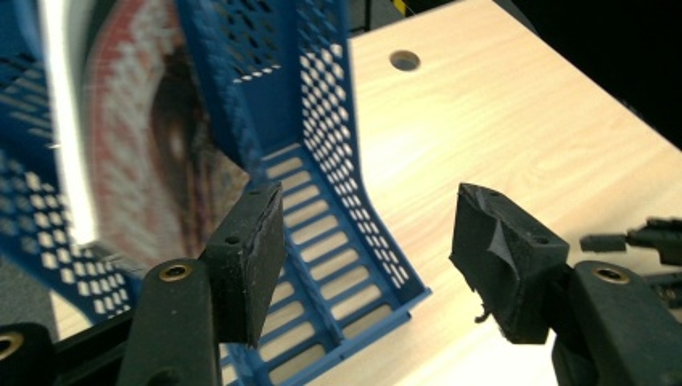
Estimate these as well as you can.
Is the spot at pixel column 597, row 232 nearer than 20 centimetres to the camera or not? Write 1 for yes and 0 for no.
0

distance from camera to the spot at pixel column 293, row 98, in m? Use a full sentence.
The distance between the lens and the spot at pixel column 293, row 98 is 0.401 metres.

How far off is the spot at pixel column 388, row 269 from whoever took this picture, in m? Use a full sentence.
From the lens, the spot at pixel column 388, row 269 is about 0.371 metres away.

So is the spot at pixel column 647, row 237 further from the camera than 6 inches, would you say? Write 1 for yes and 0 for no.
1

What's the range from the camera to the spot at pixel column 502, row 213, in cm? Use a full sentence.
Measured from the camera, the spot at pixel column 502, row 213 is 8.6 centimetres away.

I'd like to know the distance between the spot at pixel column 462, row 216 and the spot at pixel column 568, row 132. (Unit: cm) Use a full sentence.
From the spot at pixel column 462, row 216 to the spot at pixel column 568, row 132 it is 51.3 centimetres.

